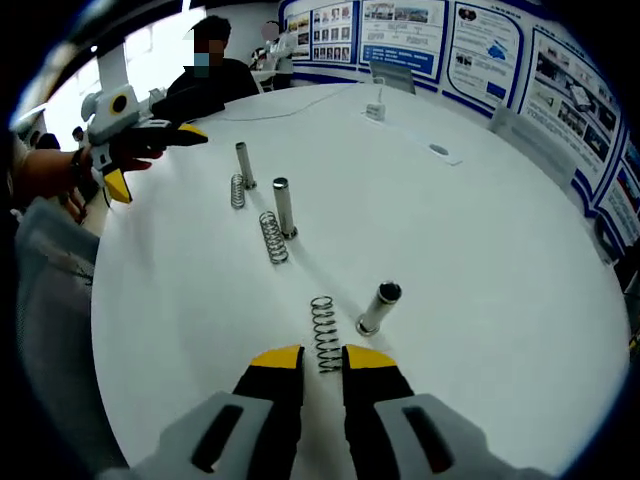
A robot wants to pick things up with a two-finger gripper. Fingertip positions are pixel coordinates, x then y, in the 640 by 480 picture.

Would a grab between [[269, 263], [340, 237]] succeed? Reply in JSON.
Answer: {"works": false, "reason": "misses"}

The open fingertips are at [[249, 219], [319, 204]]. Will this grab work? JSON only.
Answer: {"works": true}

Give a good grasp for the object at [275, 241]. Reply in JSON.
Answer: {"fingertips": [[253, 223], [314, 202]]}

